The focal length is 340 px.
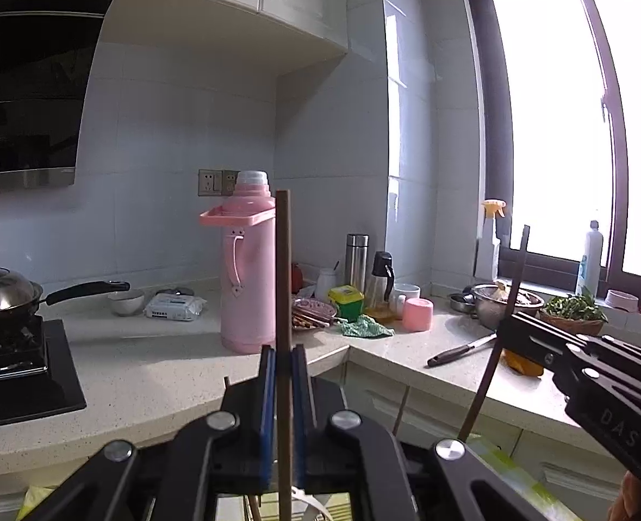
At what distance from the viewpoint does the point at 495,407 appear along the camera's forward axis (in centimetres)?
51.0

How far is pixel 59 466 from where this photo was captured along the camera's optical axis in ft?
1.018

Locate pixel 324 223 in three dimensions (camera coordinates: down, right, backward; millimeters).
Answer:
(-121, 15, -1094)

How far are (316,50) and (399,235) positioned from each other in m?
0.654

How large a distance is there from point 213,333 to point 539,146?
1275 millimetres

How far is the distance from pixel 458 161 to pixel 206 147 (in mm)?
877

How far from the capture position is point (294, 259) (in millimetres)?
1204

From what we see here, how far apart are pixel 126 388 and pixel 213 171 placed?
799 mm

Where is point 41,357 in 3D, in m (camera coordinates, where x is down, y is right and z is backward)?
(0.179, -0.519, -0.448)

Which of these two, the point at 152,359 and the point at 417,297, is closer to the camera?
the point at 152,359

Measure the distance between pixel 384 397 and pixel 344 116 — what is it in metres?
0.819

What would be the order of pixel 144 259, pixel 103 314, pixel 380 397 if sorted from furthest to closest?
pixel 144 259 → pixel 103 314 → pixel 380 397

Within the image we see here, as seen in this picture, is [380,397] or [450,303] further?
[450,303]

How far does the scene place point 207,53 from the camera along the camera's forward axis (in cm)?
94.8

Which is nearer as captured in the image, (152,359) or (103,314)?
(152,359)

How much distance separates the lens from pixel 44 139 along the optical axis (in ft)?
1.802

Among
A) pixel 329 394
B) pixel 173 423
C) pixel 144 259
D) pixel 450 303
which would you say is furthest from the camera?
pixel 450 303

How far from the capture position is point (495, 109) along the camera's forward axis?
1.077 metres

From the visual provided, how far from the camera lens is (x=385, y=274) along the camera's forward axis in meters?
0.855

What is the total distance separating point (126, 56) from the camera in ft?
2.517

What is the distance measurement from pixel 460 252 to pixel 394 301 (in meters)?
0.413

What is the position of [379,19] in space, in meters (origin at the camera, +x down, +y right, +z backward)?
(-0.749, 0.205, -0.843)

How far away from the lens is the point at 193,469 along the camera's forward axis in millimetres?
58
